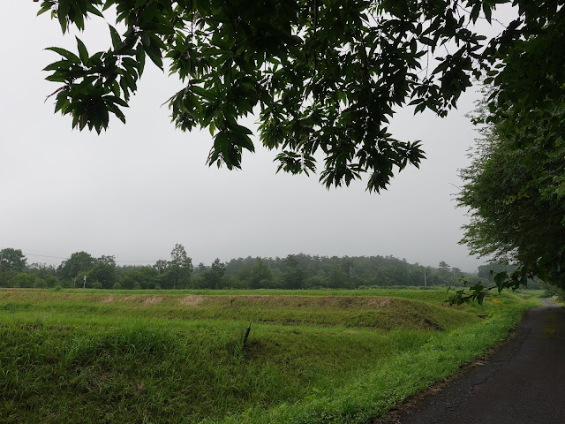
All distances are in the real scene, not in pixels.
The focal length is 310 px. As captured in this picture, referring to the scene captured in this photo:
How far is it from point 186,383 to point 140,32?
712 centimetres

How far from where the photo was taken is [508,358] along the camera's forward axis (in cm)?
863

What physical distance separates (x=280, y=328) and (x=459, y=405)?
8.14m

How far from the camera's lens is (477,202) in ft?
48.5

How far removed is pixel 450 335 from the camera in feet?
44.4

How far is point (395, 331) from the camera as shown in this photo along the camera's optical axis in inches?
551

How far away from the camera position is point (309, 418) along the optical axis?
15.4 ft

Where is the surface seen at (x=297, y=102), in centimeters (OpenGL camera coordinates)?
(15, 116, -332)

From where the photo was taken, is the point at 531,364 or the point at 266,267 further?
the point at 266,267

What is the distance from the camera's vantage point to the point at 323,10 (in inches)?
112

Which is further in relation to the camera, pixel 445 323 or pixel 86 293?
pixel 86 293

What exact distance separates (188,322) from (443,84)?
11.0m

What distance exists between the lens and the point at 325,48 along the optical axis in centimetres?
270

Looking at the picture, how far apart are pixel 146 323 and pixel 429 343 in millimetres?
9810

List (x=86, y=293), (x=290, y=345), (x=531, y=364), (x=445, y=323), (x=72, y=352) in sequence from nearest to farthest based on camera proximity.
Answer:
(x=72, y=352)
(x=531, y=364)
(x=290, y=345)
(x=445, y=323)
(x=86, y=293)

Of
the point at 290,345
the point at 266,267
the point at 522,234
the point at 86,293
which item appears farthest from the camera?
the point at 266,267

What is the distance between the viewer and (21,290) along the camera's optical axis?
33.6 m

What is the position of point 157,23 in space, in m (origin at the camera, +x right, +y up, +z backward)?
(-0.59, 0.89, -1.48)

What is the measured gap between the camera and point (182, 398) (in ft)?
20.6

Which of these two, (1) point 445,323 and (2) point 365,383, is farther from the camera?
(1) point 445,323

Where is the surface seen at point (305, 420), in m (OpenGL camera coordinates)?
(0.35, -3.08, -4.66)

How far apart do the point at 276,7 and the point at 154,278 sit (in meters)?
60.4

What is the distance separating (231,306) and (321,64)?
19421 mm
